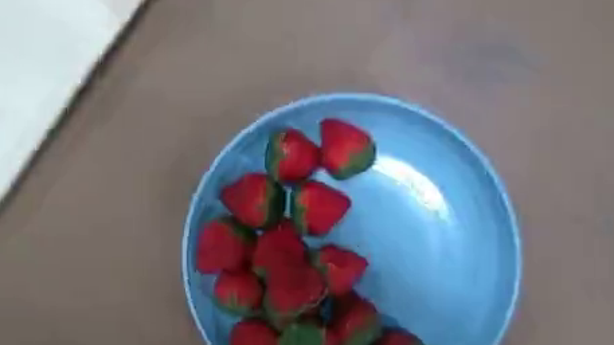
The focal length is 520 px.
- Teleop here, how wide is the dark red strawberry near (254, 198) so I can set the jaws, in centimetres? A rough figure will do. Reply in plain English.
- A gripper closing on the dark red strawberry near (254, 198) needs an opening of about 3 centimetres.
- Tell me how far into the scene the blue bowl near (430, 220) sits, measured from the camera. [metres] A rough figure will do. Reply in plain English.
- The blue bowl near (430, 220) has a depth from the camera of 0.32 metres.
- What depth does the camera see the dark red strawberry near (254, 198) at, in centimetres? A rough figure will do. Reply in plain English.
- The depth of the dark red strawberry near (254, 198) is 29 centimetres.
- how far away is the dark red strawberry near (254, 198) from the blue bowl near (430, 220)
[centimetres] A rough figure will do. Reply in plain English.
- distance from the blue bowl near (430, 220) to the dark red strawberry near (254, 198) is roughly 11 centimetres
